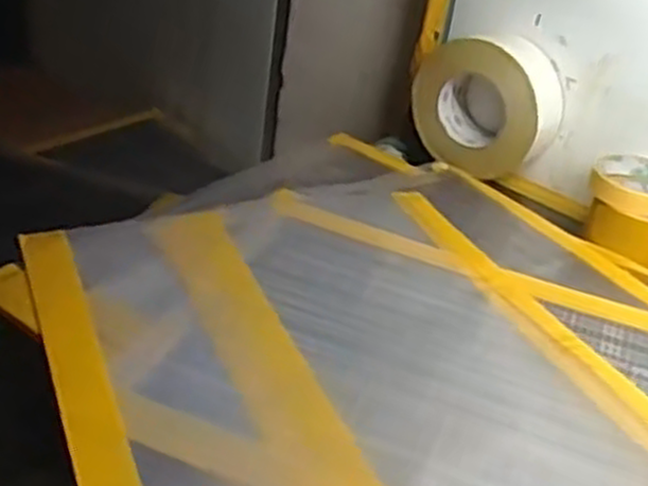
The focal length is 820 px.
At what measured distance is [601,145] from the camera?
0.826m

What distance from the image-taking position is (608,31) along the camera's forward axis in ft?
2.595

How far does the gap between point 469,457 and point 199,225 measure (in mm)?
313

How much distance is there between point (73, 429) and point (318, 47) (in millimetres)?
749

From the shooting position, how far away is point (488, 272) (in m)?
0.700

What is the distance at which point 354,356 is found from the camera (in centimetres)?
58.5

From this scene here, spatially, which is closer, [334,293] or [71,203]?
[334,293]

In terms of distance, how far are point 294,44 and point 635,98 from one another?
0.503 metres

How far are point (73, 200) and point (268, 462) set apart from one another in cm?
75.7

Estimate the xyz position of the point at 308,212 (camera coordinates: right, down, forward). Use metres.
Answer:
(-0.014, -0.028, 0.753)

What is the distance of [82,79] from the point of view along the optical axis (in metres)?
1.656

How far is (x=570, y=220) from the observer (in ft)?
2.742

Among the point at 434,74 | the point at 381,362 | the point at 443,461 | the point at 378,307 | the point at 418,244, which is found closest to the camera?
the point at 443,461

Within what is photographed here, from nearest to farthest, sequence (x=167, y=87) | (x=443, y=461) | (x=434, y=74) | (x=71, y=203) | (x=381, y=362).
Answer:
(x=443, y=461) < (x=381, y=362) < (x=434, y=74) < (x=71, y=203) < (x=167, y=87)

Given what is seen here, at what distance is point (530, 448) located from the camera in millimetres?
525

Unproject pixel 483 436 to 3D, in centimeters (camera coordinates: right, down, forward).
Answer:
(10.3, 12.6, 53.2)

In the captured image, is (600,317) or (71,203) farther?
(71,203)

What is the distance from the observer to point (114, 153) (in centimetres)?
130.6

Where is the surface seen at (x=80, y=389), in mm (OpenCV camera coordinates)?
(-151, 91, 508)

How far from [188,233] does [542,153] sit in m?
0.394

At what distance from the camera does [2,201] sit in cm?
110.9

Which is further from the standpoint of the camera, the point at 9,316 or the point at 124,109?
the point at 124,109

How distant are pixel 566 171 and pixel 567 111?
62mm
